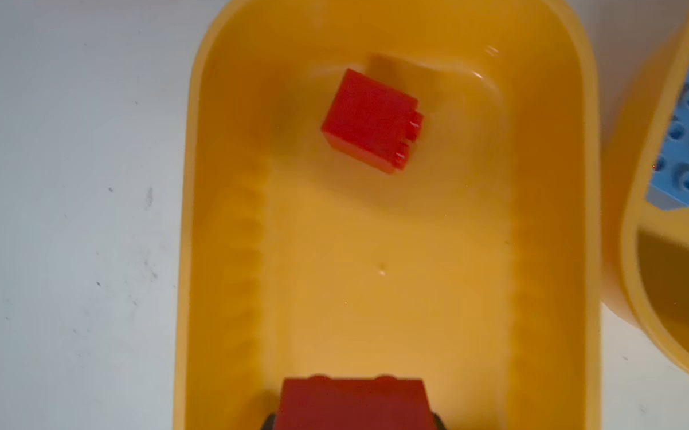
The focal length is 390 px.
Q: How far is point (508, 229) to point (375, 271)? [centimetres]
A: My estimate is 7.3cm.
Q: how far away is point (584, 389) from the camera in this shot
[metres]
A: Roughly 0.140m.
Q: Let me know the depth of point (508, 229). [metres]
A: It's about 0.202m away.
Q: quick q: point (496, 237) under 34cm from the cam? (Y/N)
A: Y.
